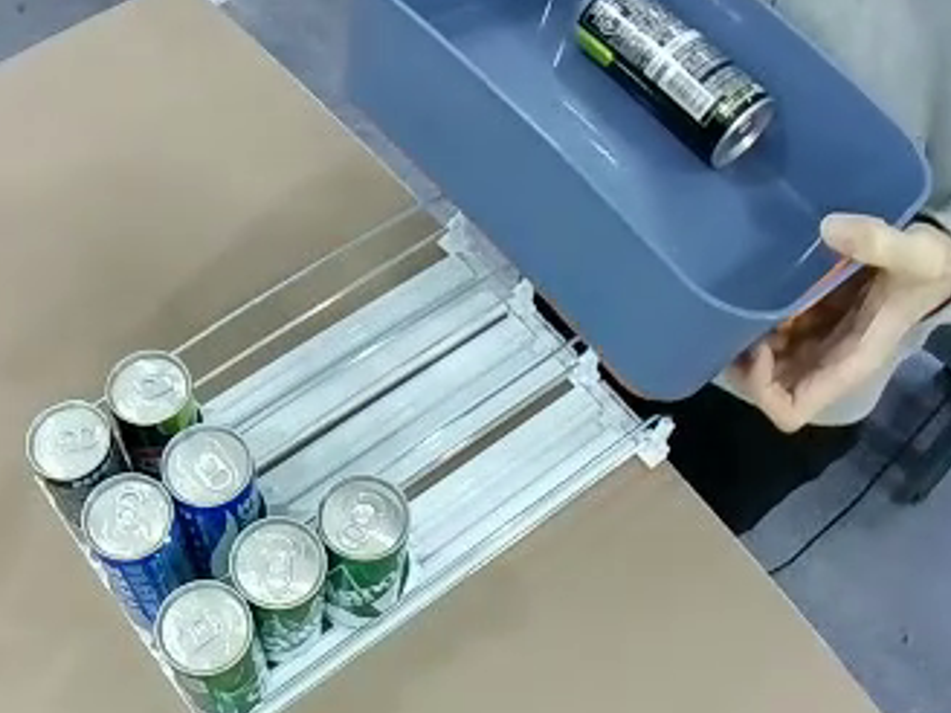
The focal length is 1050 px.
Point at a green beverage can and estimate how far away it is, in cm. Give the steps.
Pixel: (204, 630)
Edge pixels: (175, 673), (253, 634)
Size in pixels = sqrt((253 - 175)^2 + (673 - 634)^2) = 87 px
Actual size: about 4.6 cm
Depth = focal length * actual size / size in pixels = 1050 * 4.6 / 87 = 55.5 cm
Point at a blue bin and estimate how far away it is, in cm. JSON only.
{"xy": [610, 221], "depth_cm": 42.9}
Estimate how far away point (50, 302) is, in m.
0.787
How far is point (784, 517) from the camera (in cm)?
169.6
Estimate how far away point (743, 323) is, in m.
0.414
